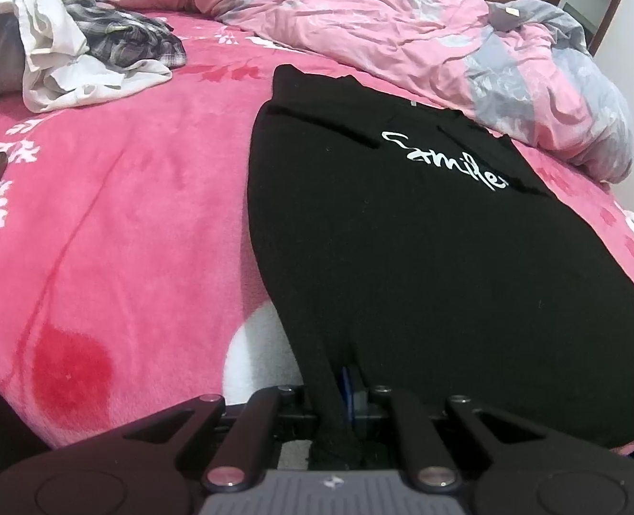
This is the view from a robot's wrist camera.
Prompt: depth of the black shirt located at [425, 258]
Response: 9.2 inches

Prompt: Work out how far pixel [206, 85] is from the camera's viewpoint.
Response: 15.4 inches

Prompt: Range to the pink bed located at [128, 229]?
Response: 7.1 inches

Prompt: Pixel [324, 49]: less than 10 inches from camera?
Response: no

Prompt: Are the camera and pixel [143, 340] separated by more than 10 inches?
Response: no

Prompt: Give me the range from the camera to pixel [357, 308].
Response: 7.3 inches

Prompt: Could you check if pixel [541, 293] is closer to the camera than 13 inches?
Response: yes

